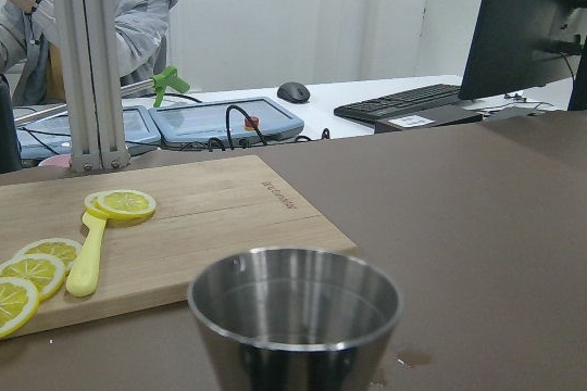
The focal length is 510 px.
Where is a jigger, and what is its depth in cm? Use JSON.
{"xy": [296, 323], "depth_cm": 13.4}
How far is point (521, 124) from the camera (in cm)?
85.3
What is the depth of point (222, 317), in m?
0.129
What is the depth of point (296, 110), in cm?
124.7
